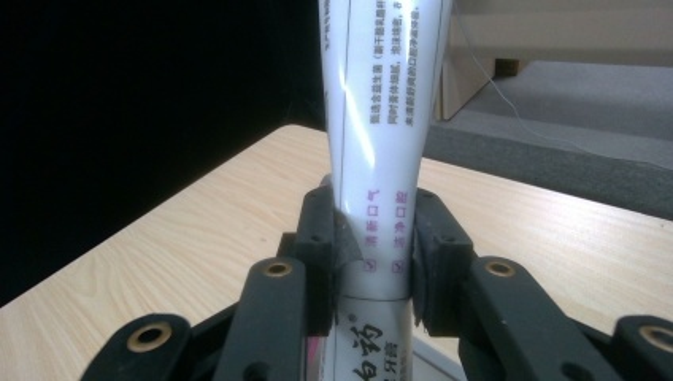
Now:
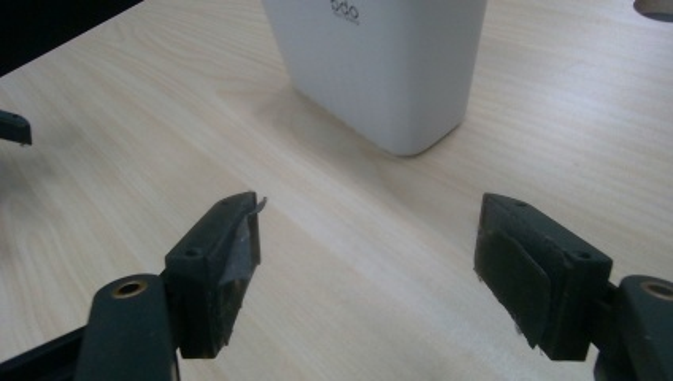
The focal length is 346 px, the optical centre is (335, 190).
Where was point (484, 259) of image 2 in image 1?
on the gripper
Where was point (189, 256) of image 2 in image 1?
on the gripper
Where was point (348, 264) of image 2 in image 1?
out of view
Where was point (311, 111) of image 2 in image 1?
out of view
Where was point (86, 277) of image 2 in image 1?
out of view
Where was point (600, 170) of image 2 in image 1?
out of view
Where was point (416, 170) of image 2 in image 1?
out of view
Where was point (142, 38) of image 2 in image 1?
[112, 295]
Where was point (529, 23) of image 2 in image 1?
hidden
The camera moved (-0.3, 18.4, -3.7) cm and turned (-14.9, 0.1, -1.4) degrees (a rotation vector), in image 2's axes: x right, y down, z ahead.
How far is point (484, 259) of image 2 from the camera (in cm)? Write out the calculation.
In image 1: it moves with the camera, so can't triangulate
Estimated depth ≈ 9.5 cm
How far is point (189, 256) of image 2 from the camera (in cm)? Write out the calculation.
In image 1: it moves with the camera, so can't triangulate
Estimated depth ≈ 6.9 cm
